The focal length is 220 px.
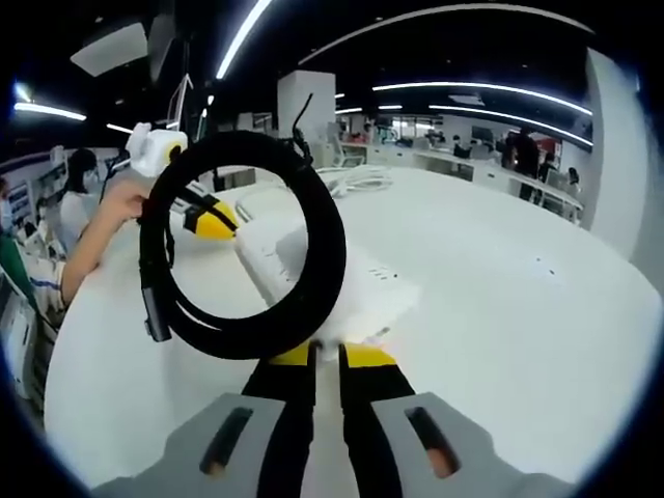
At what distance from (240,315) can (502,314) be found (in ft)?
0.758

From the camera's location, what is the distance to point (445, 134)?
419.3cm

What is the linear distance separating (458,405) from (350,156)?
132.82 inches

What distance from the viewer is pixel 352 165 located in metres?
3.121

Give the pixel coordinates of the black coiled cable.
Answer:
[245, 249]

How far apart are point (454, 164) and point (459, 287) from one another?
124.31 inches

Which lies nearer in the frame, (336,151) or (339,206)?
(339,206)

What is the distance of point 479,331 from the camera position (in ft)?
0.452

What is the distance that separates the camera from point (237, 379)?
0.369 ft

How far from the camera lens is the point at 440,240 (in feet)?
0.910

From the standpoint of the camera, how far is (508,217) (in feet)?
1.261

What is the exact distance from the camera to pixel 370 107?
4.794 metres

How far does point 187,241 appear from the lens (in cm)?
28.7

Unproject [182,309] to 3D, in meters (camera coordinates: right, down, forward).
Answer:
(-0.068, 0.028, 0.082)

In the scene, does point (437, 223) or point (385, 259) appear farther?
point (437, 223)

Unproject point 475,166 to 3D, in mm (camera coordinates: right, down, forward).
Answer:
(1450, -819, 1725)

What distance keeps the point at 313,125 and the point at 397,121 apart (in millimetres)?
2205

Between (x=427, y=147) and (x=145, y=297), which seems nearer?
(x=145, y=297)
